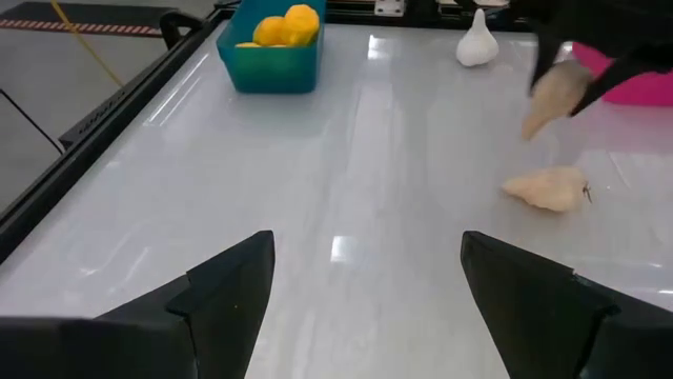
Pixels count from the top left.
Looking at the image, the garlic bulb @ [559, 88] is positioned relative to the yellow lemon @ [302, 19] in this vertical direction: down.
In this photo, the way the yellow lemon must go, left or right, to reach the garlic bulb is right.
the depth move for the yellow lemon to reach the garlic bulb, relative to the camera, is closer
